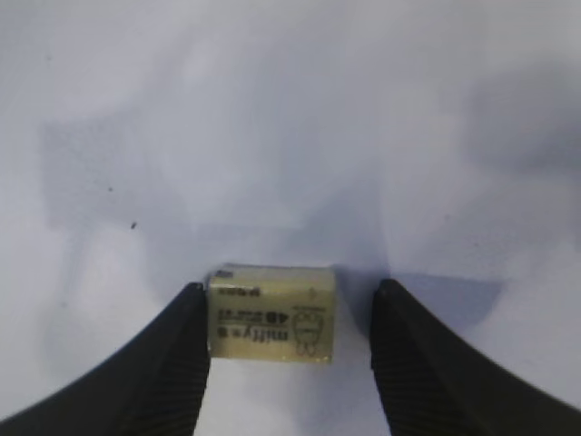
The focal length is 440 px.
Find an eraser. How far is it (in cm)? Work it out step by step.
Pixel: (270, 325)
Edges: (268, 360), (271, 266)
Size in pixels = √((271 - 268)² + (360 - 266)²) = 94 px
Real size ≈ 2.4 cm
Depth = focal length × real size / size in pixels = 440 × 2.4 / 94 = 11.2 cm
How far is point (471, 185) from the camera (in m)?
0.114
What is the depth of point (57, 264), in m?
0.126
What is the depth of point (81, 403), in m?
0.066
